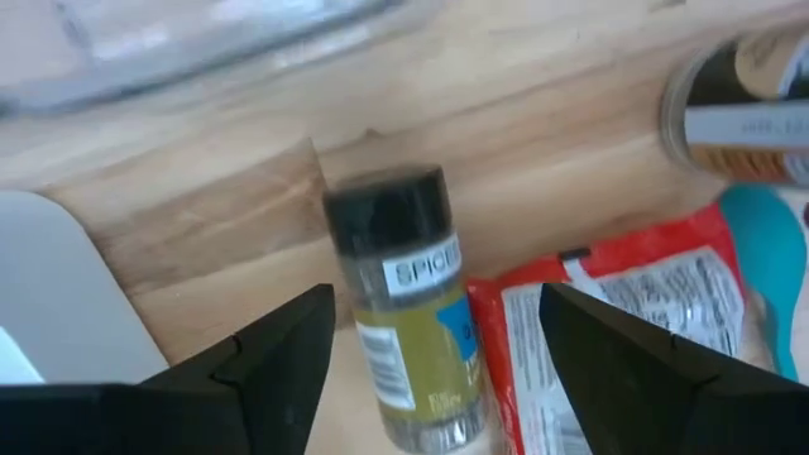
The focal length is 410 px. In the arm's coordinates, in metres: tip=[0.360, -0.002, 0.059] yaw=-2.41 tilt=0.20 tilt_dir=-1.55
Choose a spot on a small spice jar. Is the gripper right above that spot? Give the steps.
Small spice jar: pixel (407, 315)
Spot straight below the gripper: (427, 274)
Gap right in the picture: about -0.006 m
Gap up in the picture: about -0.015 m
Picture right, in the arm's axes = (cos(yaw), sin(yaw)) = (cos(-2.41), sin(-2.41)) = (-0.744, -0.668)
Picture up, in the arm's axes = (-sin(yaw), cos(yaw)) = (0.668, -0.744)
Move = gap right * picture right + gap up * picture up = -0.006 * (-0.744, -0.668) + (-0.015) * (0.668, -0.744) = (-0.006, 0.015) m
Goal = tip + move = (0.360, -0.002) + (-0.006, 0.015) = (0.354, 0.013) m
Length of the move = sqrt((-0.006)^2 + 0.015^2) = 0.016 m
Lined up (within 0.02 m)? 0.016 < 0.02, so yes
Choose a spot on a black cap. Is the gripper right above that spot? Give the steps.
Black cap: pixel (384, 216)
Spot straight below the gripper: (427, 274)
Gap right in the picture: about -0.013 m
Gap up in the picture: about 0.020 m
Picture right, in the arm's axes = (cos(yaw), sin(yaw)) = (cos(-2.41), sin(-2.41)) = (-0.744, -0.668)
Picture up, in the arm's axes = (-sin(yaw), cos(yaw)) = (0.668, -0.744)
Move = gap right * picture right + gap up * picture up = -0.013 * (-0.744, -0.668) + 0.020 * (0.668, -0.744) = (0.023, -0.006) m
Goal = tip + move = (0.360, -0.002) + (0.023, -0.006) = (0.383, -0.008) m
Length of the move = sqrt(0.023^2 + (-0.006)^2) = 0.024 m
Lined up (within 0.02 m)? 0.024 >= 0.02, so no
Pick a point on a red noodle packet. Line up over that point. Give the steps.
Red noodle packet: pixel (670, 291)
Spot straight below the gripper: (427, 274)
Gap right in the picture: about 0.101 m
Gap up in the picture: about -0.015 m
Picture right, in the arm's axes = (cos(yaw), sin(yaw)) = (cos(-2.41), sin(-2.41)) = (-0.744, -0.668)
Picture up, in the arm's axes = (-sin(yaw), cos(yaw)) = (0.668, -0.744)
Move = gap right * picture right + gap up * picture up = 0.101 * (-0.744, -0.668) + (-0.015) * (0.668, -0.744) = (-0.085, -0.056) m
Goal = tip + move = (0.360, -0.002) + (-0.085, -0.056) = (0.275, -0.058) m
Length of the move = sqrt((-0.085)^2 + (-0.056)^2) = 0.102 m
Lined up to begin with (within 0.02 m)? 0.102 >= 0.02, so no
